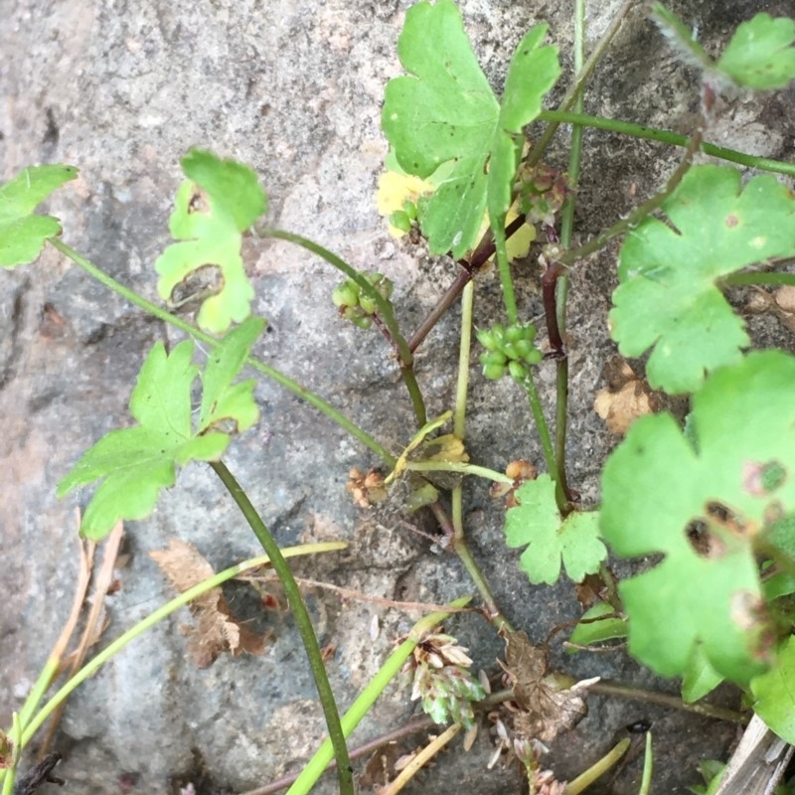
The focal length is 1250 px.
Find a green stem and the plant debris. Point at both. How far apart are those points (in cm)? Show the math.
Green stem: at (213, 342), depth ≈ 10.1 cm
Plant debris: at (206, 607), depth ≈ 10.9 cm
Offset in the image plane ≈ 2.3 cm
Depth offset = 10.9 - 10.1 = 0.8 cm
Straight-line distance = √(offset in the image plane² + depth offset²) = √(2.3² + 0.8²) = 2.4 cm
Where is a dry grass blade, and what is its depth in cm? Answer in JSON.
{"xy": [91, 618], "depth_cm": 11.2}
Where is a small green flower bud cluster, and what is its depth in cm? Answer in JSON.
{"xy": [443, 680], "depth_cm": 10.5}
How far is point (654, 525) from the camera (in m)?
0.08
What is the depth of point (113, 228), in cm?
11.3
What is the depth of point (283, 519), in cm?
11.0
